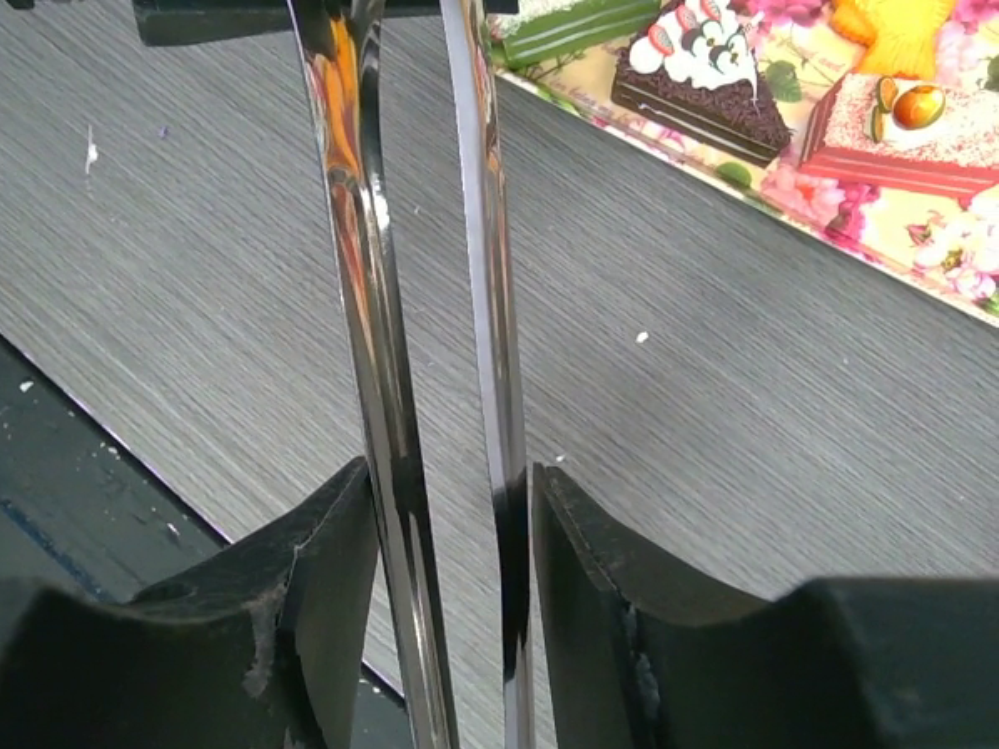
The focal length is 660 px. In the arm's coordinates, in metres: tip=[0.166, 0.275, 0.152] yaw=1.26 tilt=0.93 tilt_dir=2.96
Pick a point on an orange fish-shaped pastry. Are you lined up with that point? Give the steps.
Orange fish-shaped pastry: pixel (901, 34)
Where the gripper would land if it went straight down: (454, 479)
Offset right in the picture ≈ 0.148 m
Offset up in the picture ≈ 0.163 m
Picture right, in the arm's axes = (cos(yaw), sin(yaw)) = (cos(1.26), sin(1.26)) = (0.306, 0.952)
Picture up, in the arm's axes = (-sin(yaw), cos(yaw)) = (-0.952, 0.306)
Move = offset right × picture right + offset up × picture up = 0.148 × (0.306, 0.952) + 0.163 × (-0.952, 0.306) = (-0.110, 0.191) m
Goal = tip + move = (0.166, 0.275) + (-0.110, 0.191) = (0.056, 0.466) m
Length of the move = √((-0.110)² + 0.191²) = 0.220 m
Lined up (within 0.02 m)? 0.220 ≥ 0.02, so no
